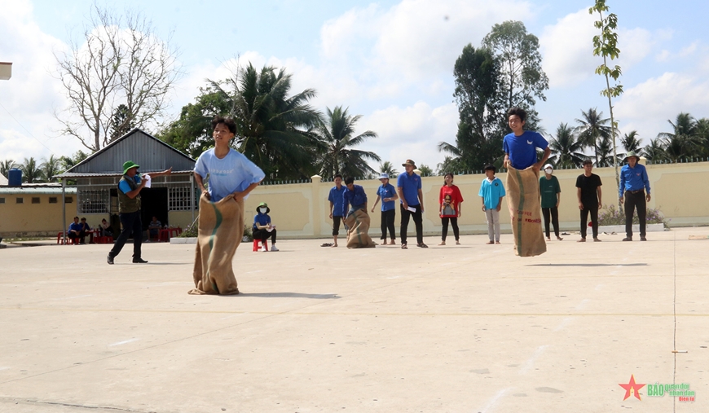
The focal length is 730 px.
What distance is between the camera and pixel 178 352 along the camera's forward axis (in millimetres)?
4020

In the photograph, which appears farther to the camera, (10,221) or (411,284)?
(10,221)

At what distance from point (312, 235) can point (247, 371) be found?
73.3 feet

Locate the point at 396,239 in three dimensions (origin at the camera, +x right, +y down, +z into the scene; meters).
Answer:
(1.26, 0.98, 21.89)

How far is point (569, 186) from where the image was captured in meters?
23.9

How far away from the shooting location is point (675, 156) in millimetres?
59969

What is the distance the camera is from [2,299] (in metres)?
6.85

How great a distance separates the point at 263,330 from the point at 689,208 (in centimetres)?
2175

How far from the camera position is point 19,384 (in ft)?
11.2

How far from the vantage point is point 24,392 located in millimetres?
3254

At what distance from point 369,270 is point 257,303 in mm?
3283

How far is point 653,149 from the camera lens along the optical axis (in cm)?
6153

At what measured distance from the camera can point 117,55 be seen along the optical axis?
40.6 metres

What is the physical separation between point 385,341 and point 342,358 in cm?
46

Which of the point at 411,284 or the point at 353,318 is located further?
the point at 411,284

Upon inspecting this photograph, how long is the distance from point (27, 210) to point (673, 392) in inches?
1631

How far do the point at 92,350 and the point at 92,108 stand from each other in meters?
39.1

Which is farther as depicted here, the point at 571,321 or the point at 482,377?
the point at 571,321

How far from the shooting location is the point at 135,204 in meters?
12.1

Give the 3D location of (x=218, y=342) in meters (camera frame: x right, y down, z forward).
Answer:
(-0.80, 0.80, 4.27)

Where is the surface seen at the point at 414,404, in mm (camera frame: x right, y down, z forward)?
(237, 785, 2889)

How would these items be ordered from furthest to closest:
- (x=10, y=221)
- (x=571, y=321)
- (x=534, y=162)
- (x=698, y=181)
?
(x=10, y=221) → (x=698, y=181) → (x=534, y=162) → (x=571, y=321)

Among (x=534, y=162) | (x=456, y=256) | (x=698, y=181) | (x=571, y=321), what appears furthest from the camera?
(x=698, y=181)
